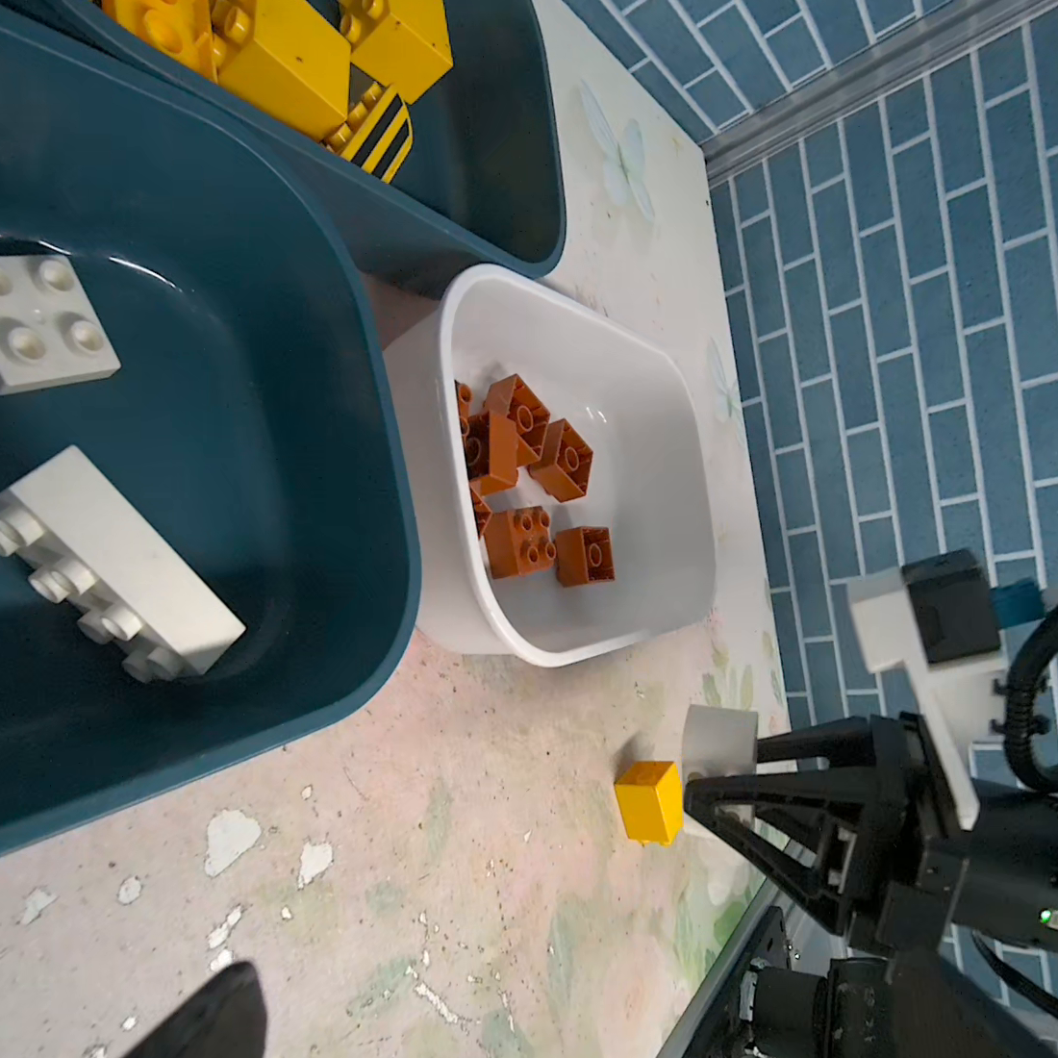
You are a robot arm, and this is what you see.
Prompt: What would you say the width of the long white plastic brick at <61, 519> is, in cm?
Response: My estimate is 3.1 centimetres.

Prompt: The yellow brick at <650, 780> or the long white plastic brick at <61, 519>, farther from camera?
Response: the yellow brick

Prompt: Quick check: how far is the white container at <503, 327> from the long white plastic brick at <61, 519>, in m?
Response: Roughly 0.211 metres in a straight line.

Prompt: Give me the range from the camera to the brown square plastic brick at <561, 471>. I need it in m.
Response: 0.368 metres from the camera.

